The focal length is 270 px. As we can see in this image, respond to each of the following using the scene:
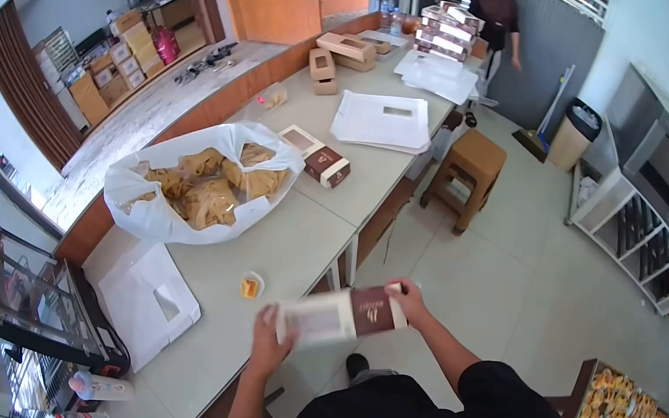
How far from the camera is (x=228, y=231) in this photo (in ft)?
2.08

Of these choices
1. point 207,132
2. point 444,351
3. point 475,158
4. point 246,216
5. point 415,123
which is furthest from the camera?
point 475,158

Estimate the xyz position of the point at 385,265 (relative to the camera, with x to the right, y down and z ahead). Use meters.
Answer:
(0.311, 0.349, 1.630)

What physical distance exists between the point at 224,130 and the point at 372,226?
1.22 meters

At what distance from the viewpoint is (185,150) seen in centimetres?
71.9

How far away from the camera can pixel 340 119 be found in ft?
3.43

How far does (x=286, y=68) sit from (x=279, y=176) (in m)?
0.80

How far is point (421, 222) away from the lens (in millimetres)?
1803

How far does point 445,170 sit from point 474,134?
0.932 ft

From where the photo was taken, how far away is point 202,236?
25.06 inches

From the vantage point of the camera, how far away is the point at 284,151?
2.582 ft

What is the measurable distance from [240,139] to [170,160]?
0.23 meters

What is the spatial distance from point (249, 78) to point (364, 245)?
1208 millimetres

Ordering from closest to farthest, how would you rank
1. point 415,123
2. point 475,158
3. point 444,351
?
1. point 444,351
2. point 415,123
3. point 475,158

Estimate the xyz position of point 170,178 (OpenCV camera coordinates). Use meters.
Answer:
(-0.529, -0.103, 0.760)

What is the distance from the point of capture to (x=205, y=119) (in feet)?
3.37

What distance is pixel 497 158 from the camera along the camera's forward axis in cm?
137.4

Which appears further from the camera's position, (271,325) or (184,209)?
(184,209)

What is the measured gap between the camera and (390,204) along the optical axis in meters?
1.85

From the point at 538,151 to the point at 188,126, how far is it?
2787 mm

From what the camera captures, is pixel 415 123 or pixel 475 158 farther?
pixel 475 158

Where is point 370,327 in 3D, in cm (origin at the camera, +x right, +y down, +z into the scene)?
(8.0, 25.7, 54.8)

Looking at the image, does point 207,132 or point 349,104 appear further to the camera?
point 349,104
